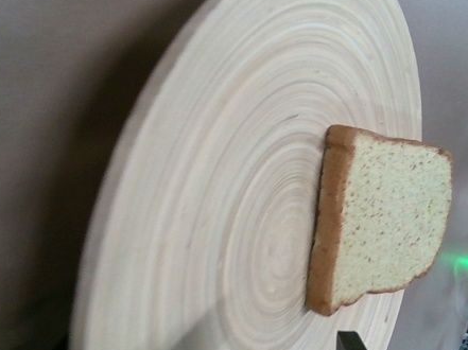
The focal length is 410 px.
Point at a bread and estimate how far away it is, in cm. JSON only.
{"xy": [385, 187], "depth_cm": 26.4}
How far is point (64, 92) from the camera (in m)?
0.126
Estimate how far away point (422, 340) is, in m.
0.646
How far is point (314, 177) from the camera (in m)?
0.246
